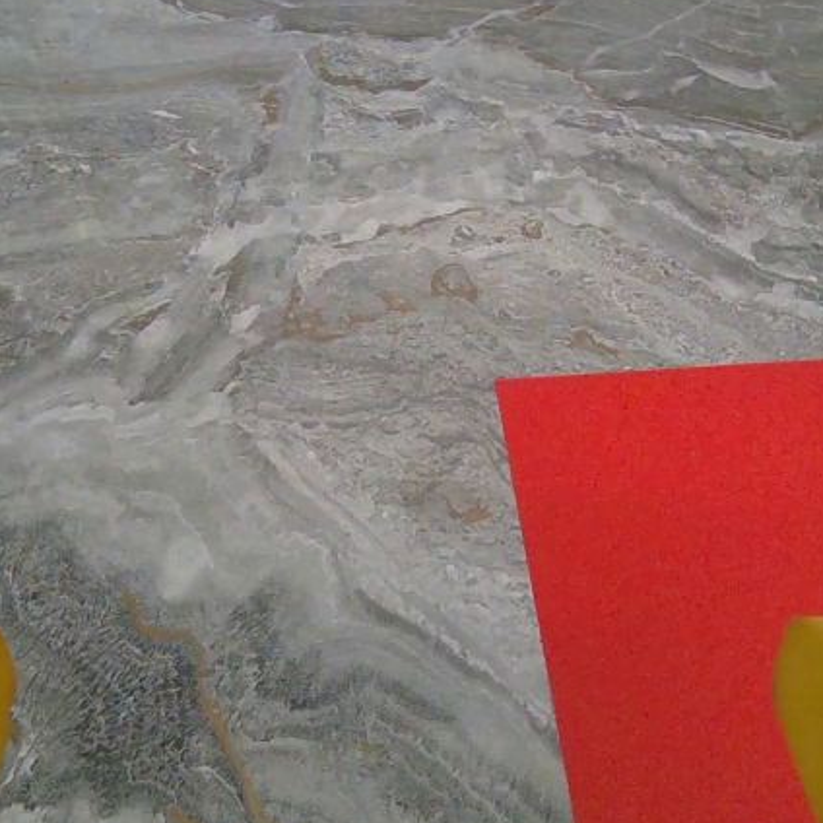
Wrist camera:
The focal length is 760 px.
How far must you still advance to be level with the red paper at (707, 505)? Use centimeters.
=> roughly 7.8 centimeters
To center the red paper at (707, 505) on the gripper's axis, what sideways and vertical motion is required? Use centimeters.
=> right by 7.4 centimeters / down by 3.1 centimeters
